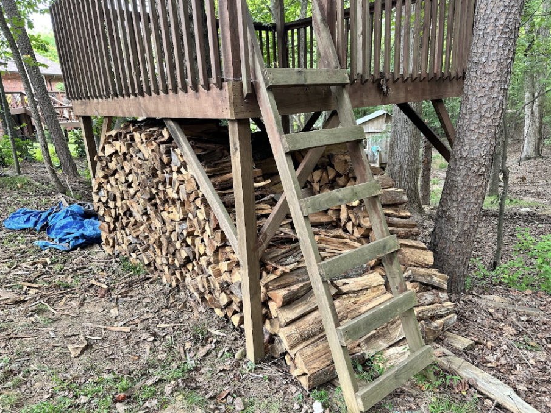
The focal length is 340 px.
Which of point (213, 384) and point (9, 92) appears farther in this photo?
point (9, 92)

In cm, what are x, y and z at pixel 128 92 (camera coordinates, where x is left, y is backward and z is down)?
(166, -382, -129)

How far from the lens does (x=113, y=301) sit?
4.06m

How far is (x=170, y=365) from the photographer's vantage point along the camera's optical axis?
2.94 metres

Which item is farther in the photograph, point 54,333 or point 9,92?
point 9,92

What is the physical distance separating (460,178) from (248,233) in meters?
2.37

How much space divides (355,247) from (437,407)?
135 cm

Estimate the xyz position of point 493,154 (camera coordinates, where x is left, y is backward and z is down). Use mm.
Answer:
(-2236, -3457, -534)

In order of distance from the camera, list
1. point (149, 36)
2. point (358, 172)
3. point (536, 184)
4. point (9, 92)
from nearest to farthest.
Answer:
point (358, 172)
point (149, 36)
point (536, 184)
point (9, 92)

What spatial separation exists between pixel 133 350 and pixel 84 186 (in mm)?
6072

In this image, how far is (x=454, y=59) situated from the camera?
3969mm

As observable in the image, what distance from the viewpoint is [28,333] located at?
3395 millimetres

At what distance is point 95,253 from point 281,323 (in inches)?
156

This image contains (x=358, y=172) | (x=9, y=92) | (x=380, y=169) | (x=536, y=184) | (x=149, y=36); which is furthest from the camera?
(x=9, y=92)

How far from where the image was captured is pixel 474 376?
2.53 m

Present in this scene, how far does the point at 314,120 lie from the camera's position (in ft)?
15.1

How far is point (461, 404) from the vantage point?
2357 millimetres

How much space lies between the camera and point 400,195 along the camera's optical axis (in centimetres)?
355

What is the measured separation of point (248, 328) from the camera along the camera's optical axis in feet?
9.42

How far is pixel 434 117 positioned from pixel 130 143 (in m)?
11.4

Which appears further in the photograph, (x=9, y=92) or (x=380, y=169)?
(x=9, y=92)

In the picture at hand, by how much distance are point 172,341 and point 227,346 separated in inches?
22.0

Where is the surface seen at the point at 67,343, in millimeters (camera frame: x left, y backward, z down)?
(2015, -3279, 1329)
